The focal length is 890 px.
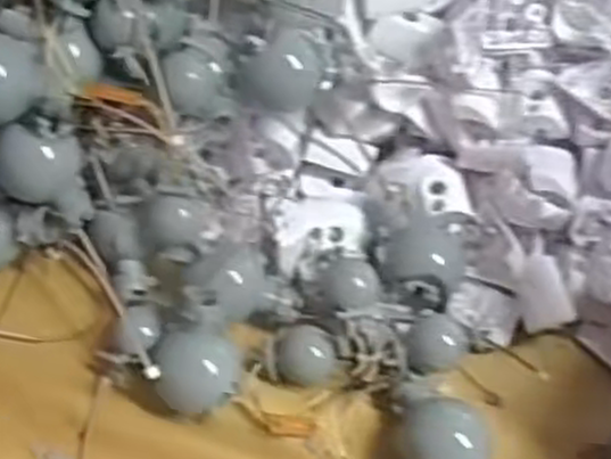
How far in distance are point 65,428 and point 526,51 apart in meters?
0.270

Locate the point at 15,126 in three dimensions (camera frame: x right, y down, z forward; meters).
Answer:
(-0.120, -0.043, 0.357)

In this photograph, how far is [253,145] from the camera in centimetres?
41.9

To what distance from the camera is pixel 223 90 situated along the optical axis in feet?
1.262

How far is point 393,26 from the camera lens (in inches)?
16.45

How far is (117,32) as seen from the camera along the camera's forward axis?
36.3 centimetres

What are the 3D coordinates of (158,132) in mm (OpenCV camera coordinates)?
(-60, -39, 358)

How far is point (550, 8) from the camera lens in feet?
1.414

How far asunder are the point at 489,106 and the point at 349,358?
0.136m

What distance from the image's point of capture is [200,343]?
362 millimetres

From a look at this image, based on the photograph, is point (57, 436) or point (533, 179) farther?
point (533, 179)

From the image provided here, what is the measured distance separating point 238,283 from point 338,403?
0.067 metres

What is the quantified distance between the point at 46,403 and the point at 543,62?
0.275m

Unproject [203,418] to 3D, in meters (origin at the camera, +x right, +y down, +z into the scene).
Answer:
(-0.044, 0.081, 0.379)

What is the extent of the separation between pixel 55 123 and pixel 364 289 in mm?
148

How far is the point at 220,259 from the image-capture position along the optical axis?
37.9 centimetres

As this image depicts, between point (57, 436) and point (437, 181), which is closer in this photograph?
point (57, 436)

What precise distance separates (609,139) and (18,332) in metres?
0.274

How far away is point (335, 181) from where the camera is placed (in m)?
0.430

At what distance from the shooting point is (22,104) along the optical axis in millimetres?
350
